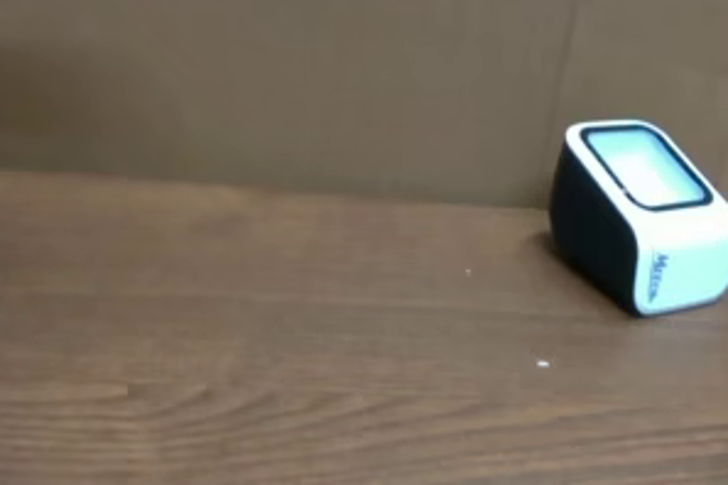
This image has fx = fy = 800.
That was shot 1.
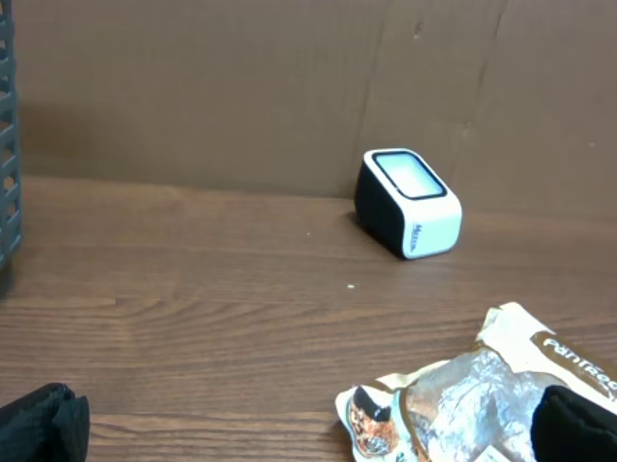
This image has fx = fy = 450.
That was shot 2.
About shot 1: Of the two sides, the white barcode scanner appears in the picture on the right.
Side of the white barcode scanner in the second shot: right.
